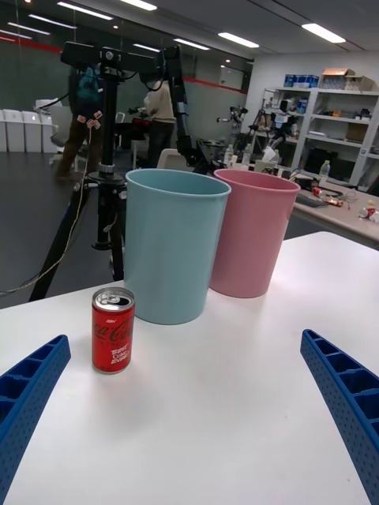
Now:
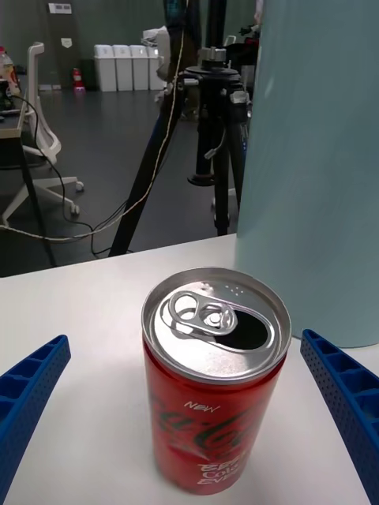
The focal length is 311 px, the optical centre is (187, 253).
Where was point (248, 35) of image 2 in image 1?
[135, 115]
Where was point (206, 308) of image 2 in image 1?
[111, 297]
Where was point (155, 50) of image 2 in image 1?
[48, 117]
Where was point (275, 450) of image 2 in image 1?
[141, 358]
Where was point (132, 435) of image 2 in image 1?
[82, 362]
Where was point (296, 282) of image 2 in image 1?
[148, 296]
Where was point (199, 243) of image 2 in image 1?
[104, 286]
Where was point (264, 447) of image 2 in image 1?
[136, 358]
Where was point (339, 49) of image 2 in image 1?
[147, 218]
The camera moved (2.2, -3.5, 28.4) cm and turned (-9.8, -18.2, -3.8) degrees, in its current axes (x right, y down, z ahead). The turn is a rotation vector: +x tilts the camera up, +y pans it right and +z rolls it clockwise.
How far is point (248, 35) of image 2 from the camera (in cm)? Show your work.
Same point in image 1: (135, 115)
Lens distortion: small
With the camera's turn undone = (135, 115) rotated by (9.8, 18.2, 3.8) degrees = (247, 45)
Parallax in y = 45 - 35 = 10 px
Pixels from centre = 45 - 253 = -208 px
Depth = (focal length · move down - pixels from centre · move ahead) / parallax = (311 · (-3.5) - (-208) · 28.4) / 10 = (-1088.5 - (-5907.2)) / 10 = 4818.7 / 10 = 481.9 cm
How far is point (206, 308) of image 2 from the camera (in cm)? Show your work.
Same point in image 1: (111, 297)
Lens distortion: small
With the camera's turn undone = (111, 297) rotated by (9.8, 18.2, 3.8) degrees = (211, 241)
Parallax in y = 241 - 308 = -67 px
Pixels from centre = 241 - 253 = -12 px
Depth = (focal length · move down - pixels from centre · move ahead) / parallax = (311 · (-3.5) - (-12) · 28.4) / (-67) = (-1088.5 - (-340.8)) / (-67) = -747.7 / (-67) = 11.2 cm
